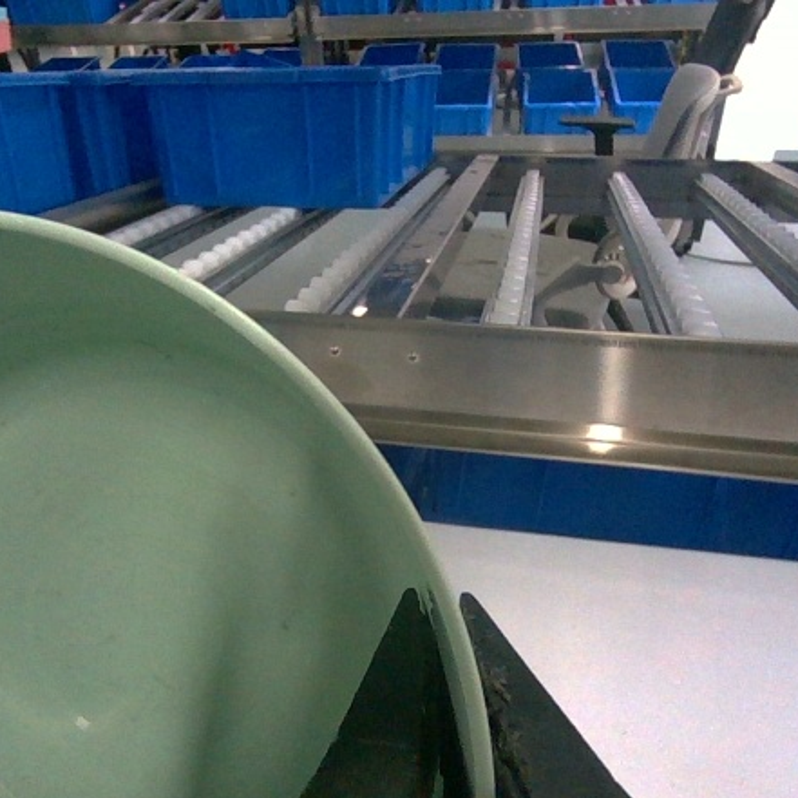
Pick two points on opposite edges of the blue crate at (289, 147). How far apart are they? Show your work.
Actual span ≈ 17.9 cm
Edge pixels: (288, 67), (290, 205)
Apparent span = √((290 − 288)² + (205 − 67)²) = 138 px
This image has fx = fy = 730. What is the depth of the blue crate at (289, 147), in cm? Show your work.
Distance from the camera = focal length × actual span ÷ apparent span = 730 × 17.9 ÷ 138 = 94.7 cm
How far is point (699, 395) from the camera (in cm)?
49.4
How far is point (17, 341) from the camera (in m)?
0.103
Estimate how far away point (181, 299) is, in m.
0.073
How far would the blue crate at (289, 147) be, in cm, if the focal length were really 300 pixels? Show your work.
Distance from the camera = focal length × actual span ÷ apparent span = 300 × 17.9 ÷ 138 = 38.9 cm
